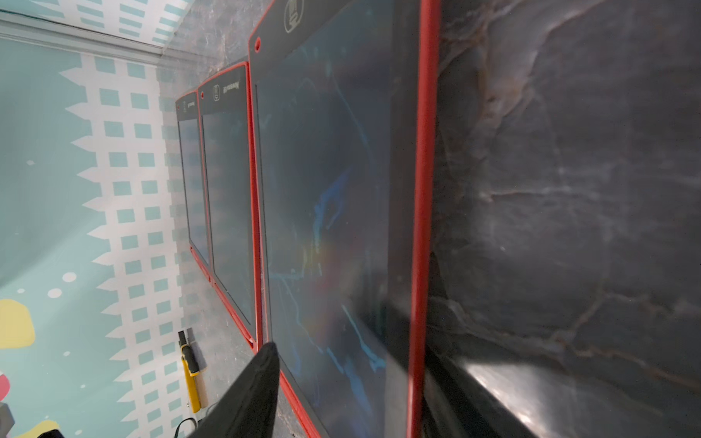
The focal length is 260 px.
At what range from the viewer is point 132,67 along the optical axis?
54.9 cm

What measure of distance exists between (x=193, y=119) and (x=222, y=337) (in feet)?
0.860

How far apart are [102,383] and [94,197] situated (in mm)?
435

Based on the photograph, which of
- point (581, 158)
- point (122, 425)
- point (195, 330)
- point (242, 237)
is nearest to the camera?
point (581, 158)

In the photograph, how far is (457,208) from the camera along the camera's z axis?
7.9 centimetres

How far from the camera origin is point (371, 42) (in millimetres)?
83

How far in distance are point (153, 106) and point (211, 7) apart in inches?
19.26

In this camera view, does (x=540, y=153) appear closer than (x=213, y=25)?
Yes

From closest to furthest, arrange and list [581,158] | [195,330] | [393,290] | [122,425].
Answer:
[581,158] → [393,290] → [195,330] → [122,425]

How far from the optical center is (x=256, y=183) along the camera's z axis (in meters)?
0.184

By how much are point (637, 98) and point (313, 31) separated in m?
0.103

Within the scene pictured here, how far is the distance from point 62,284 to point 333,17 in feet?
2.595

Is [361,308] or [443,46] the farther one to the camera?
[361,308]

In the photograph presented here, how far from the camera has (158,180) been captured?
622 mm

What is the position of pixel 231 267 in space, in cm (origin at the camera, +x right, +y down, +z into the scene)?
(-12.0, 4.5, 25.9)

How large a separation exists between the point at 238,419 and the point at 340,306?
63 mm

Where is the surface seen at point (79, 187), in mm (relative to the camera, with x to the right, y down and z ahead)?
(-571, -62, 536)

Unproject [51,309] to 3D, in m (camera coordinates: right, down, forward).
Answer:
(-0.642, 0.182, 0.549)

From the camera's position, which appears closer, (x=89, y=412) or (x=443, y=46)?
(x=443, y=46)

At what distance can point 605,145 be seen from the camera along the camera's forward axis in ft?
0.176

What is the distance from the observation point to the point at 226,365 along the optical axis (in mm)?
348

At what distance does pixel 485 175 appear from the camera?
7.2 centimetres

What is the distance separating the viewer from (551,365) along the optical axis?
0.066 metres
